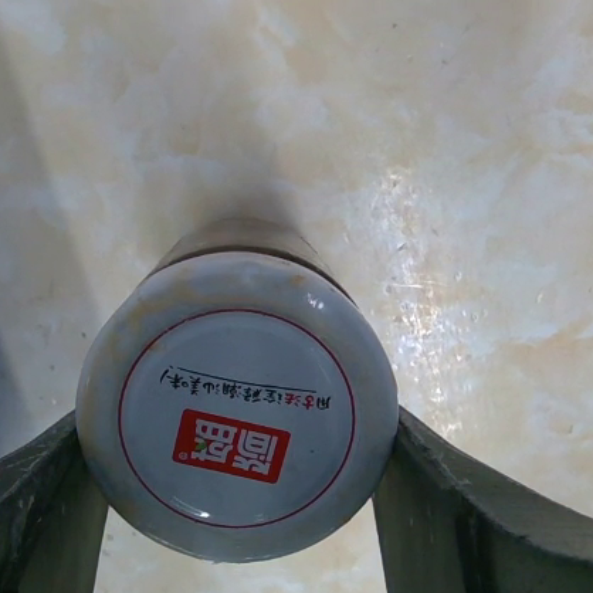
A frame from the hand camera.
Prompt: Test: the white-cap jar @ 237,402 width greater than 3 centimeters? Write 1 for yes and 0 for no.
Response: 1

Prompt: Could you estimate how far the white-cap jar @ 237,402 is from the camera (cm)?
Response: 11.4 centimeters

